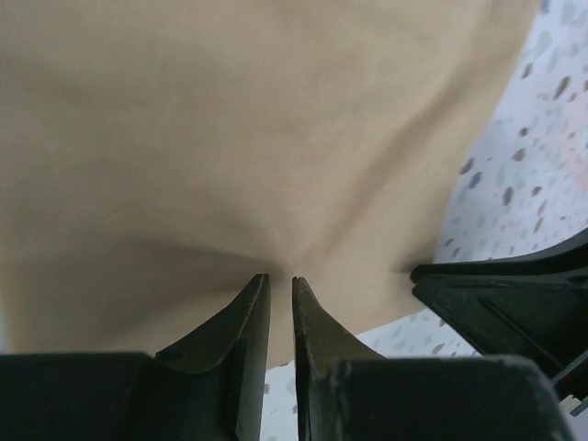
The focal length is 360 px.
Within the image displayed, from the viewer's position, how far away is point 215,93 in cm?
12.6

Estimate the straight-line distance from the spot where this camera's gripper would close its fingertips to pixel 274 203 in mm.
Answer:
36

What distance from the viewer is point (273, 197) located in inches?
6.26

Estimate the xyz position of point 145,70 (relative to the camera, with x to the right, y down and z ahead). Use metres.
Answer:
(-0.048, -0.048, 0.111)

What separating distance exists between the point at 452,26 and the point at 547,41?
0.474 ft

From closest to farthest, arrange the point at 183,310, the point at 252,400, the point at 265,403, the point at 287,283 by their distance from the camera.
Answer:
the point at 252,400, the point at 183,310, the point at 287,283, the point at 265,403

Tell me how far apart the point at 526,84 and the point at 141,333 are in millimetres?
310

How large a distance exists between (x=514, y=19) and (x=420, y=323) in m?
0.23

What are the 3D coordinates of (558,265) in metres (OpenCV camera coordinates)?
(0.152, 0.025, 0.209)

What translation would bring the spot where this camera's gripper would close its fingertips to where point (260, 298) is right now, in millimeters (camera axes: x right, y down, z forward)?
(-5, 0, -30)

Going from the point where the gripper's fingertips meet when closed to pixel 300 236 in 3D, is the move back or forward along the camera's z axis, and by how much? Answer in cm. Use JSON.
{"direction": "forward", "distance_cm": 3.0}

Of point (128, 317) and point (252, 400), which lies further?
point (128, 317)

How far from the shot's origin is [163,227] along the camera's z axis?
5.31 inches

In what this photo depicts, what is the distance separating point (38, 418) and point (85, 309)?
0.12 metres

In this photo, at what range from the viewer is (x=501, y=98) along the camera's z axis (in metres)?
0.23

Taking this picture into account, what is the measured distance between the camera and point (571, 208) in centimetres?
44.7

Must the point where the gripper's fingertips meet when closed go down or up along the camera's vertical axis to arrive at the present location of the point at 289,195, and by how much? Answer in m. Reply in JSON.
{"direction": "up", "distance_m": 0.037}

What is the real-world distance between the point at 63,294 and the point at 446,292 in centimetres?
18.7

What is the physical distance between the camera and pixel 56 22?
0.10 metres

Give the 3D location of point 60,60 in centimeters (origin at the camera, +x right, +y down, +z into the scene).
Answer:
(-6.6, -4.5, 9.8)

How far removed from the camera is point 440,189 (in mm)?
237

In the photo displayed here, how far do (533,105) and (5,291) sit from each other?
0.35 metres

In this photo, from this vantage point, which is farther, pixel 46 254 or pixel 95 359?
pixel 46 254

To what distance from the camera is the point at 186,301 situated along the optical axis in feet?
0.52

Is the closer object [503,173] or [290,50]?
[290,50]

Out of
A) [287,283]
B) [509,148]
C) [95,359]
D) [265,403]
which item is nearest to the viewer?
[95,359]

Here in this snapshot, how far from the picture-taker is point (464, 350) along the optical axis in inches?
15.99
